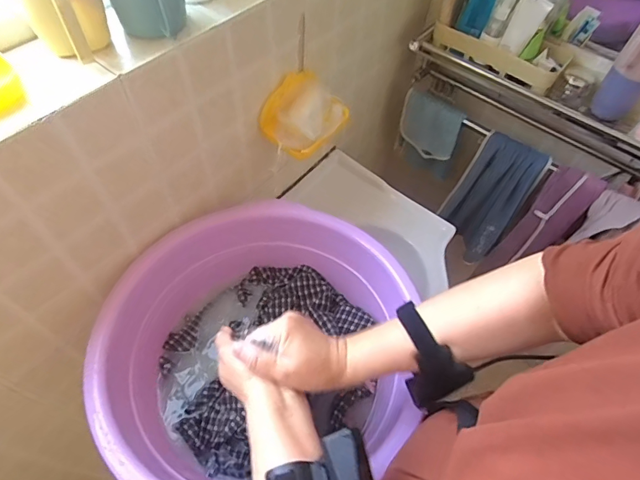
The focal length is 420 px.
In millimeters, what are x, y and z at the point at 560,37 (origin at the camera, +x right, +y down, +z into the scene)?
(463, -391, 814)

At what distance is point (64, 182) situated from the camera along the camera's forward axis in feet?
1.474

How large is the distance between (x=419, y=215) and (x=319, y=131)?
1.019 feet

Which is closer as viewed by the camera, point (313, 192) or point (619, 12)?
point (313, 192)

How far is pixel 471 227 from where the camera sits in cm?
104.0

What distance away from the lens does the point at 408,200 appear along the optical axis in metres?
0.873

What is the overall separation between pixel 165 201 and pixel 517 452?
50.8 cm

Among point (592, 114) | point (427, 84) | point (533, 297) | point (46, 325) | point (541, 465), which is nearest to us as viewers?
point (541, 465)

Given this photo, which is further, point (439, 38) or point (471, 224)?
point (471, 224)

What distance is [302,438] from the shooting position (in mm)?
383

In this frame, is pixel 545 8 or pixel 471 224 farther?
pixel 471 224

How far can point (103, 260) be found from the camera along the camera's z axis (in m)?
0.551

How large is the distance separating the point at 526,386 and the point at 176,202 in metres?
0.499

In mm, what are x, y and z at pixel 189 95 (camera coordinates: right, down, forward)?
(-162, -178, 523)

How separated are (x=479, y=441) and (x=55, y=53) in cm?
53.7

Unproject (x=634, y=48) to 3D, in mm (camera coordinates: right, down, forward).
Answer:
(487, -296, 654)

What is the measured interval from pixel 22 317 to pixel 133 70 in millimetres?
318

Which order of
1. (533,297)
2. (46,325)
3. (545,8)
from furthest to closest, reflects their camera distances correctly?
(545,8)
(46,325)
(533,297)

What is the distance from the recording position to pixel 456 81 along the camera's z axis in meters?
0.901

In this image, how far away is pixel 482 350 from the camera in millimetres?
413

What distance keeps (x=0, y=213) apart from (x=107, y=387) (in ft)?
0.728

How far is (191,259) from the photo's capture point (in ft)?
2.136

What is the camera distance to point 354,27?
72.3 centimetres
